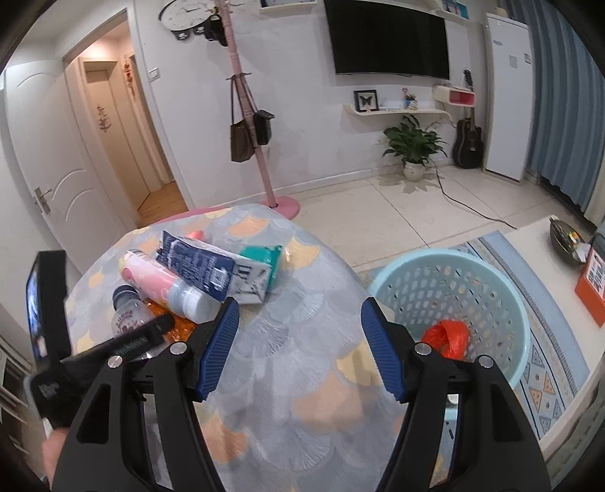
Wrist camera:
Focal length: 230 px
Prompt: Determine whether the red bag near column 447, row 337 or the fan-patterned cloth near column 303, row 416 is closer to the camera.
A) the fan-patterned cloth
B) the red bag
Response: A) the fan-patterned cloth

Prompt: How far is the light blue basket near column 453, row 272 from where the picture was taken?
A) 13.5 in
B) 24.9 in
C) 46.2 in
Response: A) 13.5 in

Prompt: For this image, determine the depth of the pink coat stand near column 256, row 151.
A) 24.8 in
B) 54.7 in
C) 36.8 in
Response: B) 54.7 in

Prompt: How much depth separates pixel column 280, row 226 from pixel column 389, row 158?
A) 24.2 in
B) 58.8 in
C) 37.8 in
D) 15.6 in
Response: B) 58.8 in

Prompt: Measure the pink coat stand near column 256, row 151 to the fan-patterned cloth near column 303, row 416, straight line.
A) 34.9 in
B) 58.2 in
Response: B) 58.2 in

